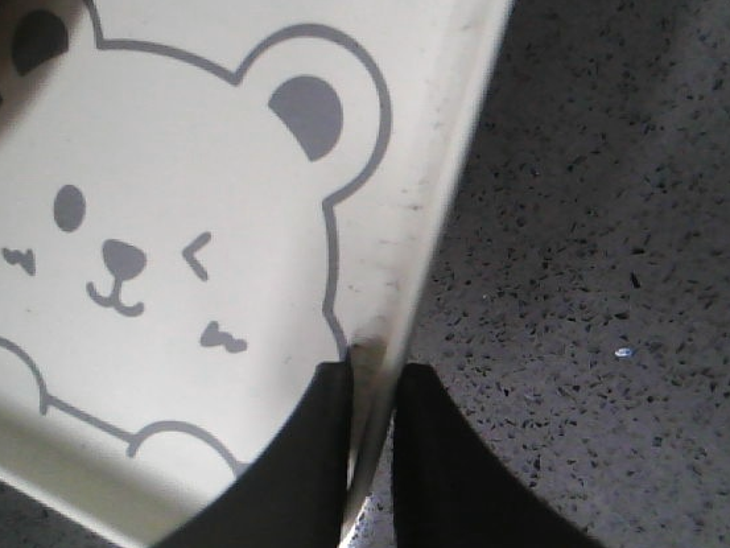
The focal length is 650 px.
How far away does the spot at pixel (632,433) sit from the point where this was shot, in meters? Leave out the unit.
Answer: 0.189
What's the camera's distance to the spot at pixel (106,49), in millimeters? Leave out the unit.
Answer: 146
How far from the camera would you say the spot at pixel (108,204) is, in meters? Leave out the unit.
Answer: 0.149
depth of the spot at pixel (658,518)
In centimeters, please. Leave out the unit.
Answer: 18.5
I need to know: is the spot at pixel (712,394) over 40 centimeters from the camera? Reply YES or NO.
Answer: NO
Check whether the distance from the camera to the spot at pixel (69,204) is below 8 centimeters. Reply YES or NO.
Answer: NO
